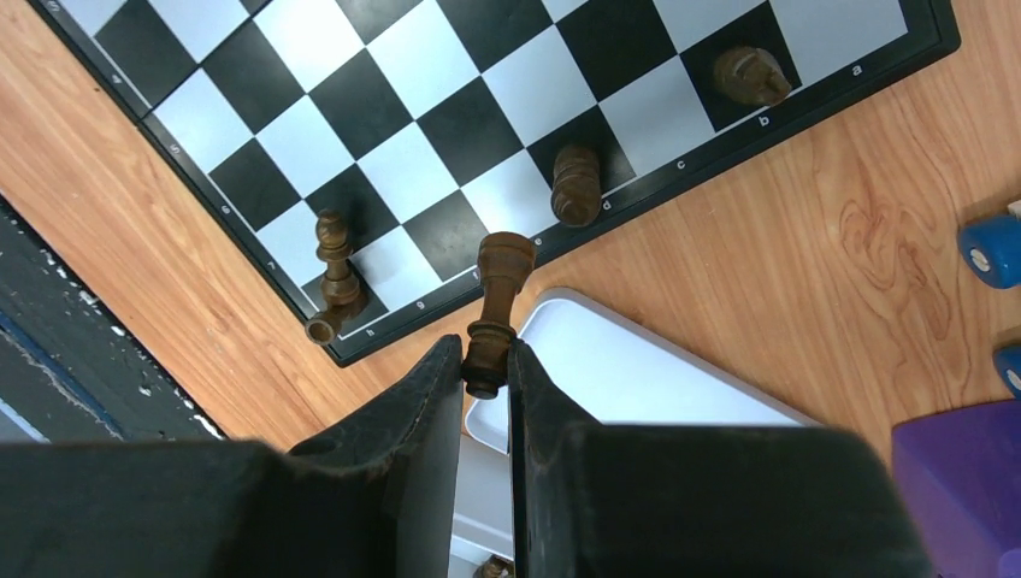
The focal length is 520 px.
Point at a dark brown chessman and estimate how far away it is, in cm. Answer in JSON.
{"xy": [505, 249], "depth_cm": 15.2}
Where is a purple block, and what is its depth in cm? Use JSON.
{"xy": [958, 446], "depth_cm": 23.1}
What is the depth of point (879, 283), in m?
0.222
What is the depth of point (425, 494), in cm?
7.8
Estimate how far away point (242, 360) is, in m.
0.293
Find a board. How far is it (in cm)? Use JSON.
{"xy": [388, 111], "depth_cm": 20.2}
